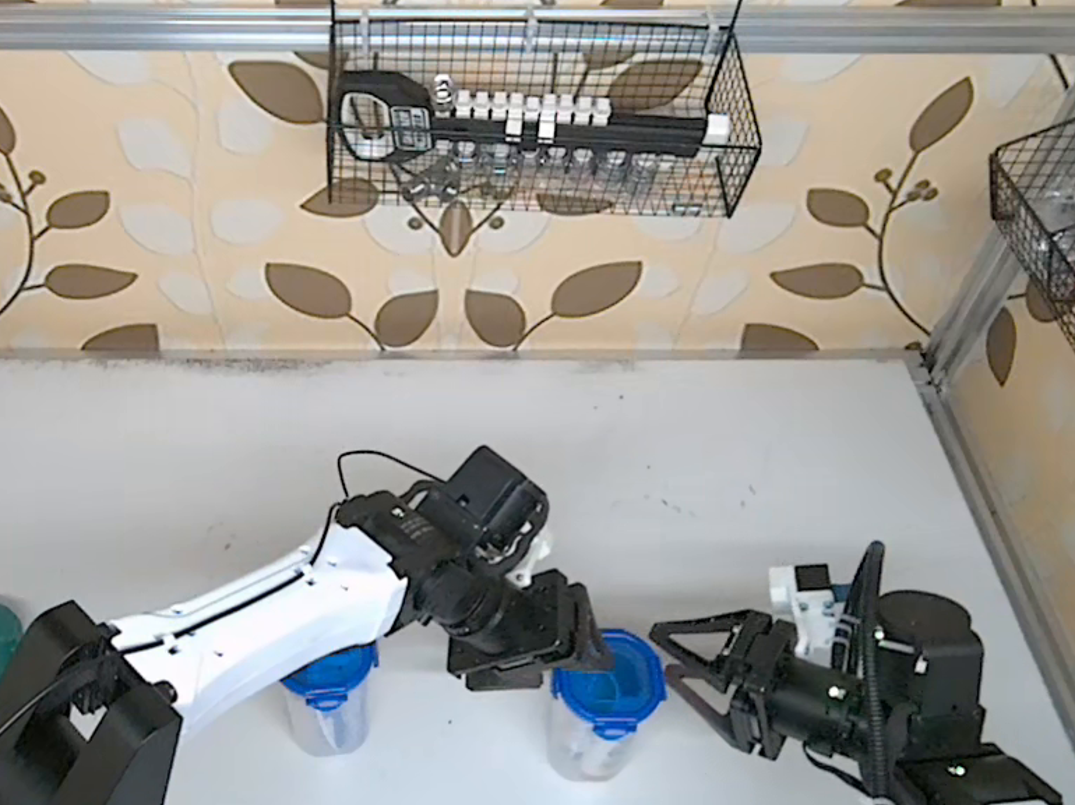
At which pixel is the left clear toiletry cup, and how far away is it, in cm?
(325, 731), 87.6 cm
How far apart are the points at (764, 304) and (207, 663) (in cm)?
91.1
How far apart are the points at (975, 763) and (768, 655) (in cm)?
14.0
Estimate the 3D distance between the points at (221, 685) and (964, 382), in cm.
107.9
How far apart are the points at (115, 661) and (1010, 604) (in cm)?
90.9
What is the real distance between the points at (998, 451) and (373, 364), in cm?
72.9
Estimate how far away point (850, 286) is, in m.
1.19
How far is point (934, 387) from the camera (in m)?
1.24
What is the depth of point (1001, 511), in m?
1.14
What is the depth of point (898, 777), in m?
0.64
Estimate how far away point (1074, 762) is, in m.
0.92
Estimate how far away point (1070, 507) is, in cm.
101.3
